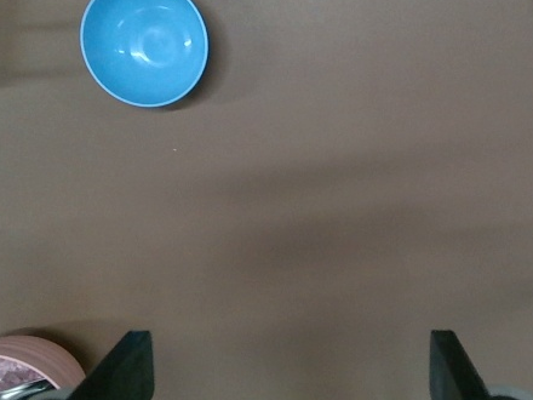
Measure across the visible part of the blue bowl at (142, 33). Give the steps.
Actual size ~ 13.4 cm
Opposite edges: (80, 41), (207, 41)
Apparent size = 207 - 80 = 127 px
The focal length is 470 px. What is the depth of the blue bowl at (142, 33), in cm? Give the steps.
Distance from the camera = focal length * actual size / apparent size = 470 * 13.4 / 127 = 49.6 cm
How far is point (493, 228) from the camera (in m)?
0.59
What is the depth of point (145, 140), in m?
0.56
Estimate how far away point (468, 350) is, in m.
0.62
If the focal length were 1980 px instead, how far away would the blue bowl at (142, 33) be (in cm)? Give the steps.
Distance from the camera = focal length * actual size / apparent size = 1980 * 13.4 / 127 = 208.9 cm
